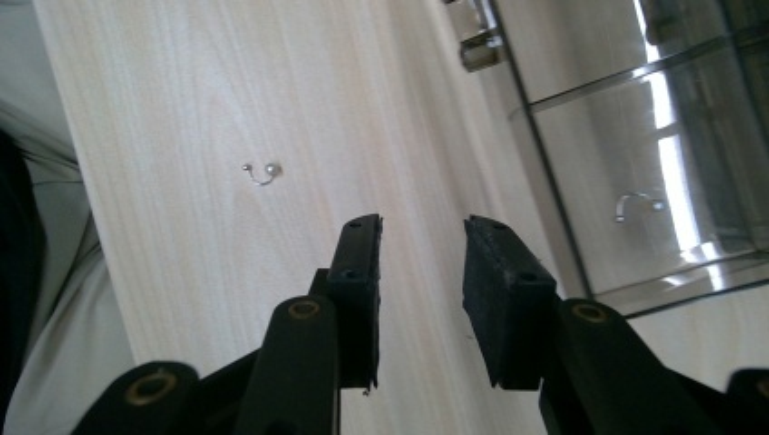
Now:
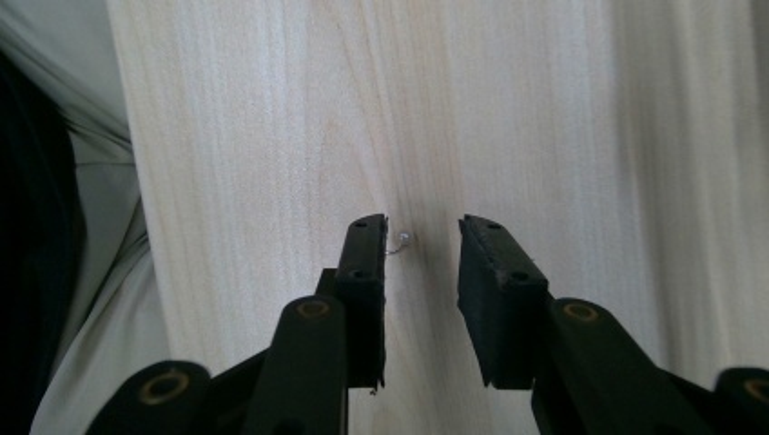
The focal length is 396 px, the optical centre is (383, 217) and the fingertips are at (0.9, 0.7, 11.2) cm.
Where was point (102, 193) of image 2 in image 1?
[58, 206]
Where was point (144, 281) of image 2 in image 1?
[101, 280]
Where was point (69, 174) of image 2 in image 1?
[28, 192]
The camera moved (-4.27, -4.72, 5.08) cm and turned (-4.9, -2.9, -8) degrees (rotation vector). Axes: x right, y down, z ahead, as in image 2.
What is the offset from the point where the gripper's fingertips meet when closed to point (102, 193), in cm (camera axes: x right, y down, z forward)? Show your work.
Match in image 1: (58, 206)
Lens distortion: small
Without the rotation = (58, 206) rotated by (4.9, 2.9, 8) degrees = (94, 130)
Shift in y = 130 - 193 = -63 px
Pixels from centre = 130 - 217 = -87 px
Depth = (focal length × move down - pixels from centre × move ahead) / shift = (396 × (-4.72) - (-87) × 5.08) / (-63) = (-1869.12 - (-441.96)) / (-63) = -1427.16 / (-63) = 22.7 cm
Right of the camera ≈ -16.3 cm
Down from the camera ≈ -1.4 cm
Offset = (right, down, depth) - fingertips = (-16.3, -1.4, 22.7) - (0.9, 0.7, 11.2) = (-17.2, -2.1, 11.5) cm
Is that point where the fingertips would close? no
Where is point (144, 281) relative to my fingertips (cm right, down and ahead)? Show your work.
Match in image 1: (101, 280)
Lens distortion: small
Without the rotation = (101, 280) rotated by (4.9, 2.9, 8) degrees = (128, 207)
Shift in y = 207 - 281 = -74 px
Pixels from centre = 207 - 217 = -10 px
Depth = (focal length × move down - pixels from centre × move ahead) / shift = (396 × (-4.72) - (-10) × 5.08) / (-74) = (-1869.12 - (-50.8)) / (-74) = -1818.32 / (-74) = 24.6 cm
Right of the camera ≈ -15.0 cm
Down from the camera ≈ 4.1 cm
Offset = (right, down, depth) - fingertips = (-15.0, 4.1, 24.6) - (0.9, 0.7, 11.2) = (-15.9, 3.4, 13.4) cm
Is that point where the fingertips would close? no
